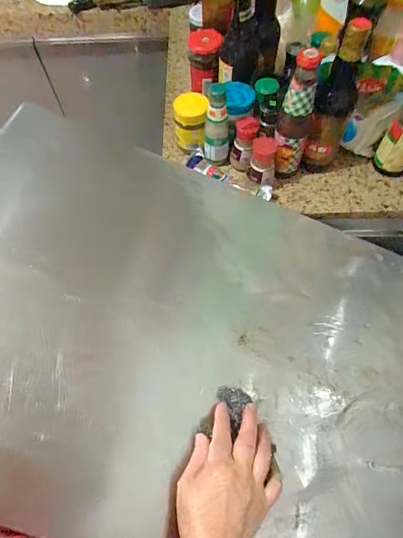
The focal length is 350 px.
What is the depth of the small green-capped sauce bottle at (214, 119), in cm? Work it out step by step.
Edge pixels: (218, 83), (215, 165)
True span ≈ 14.1 cm
Apparent span = √((218 − 215)² + (165 − 83)²) = 82 px
Depth = focal length × true span ÷ apparent span = 350 × 14.1 ÷ 82 = 60.2 cm
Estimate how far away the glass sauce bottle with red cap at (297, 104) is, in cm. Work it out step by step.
Edge pixels: (311, 47), (283, 177)
True span ≈ 20.8 cm
Apparent span = √((311 − 283)² + (177 − 47)²) = 133 px
Depth = focal length × true span ÷ apparent span = 350 × 20.8 ÷ 133 = 54.7 cm
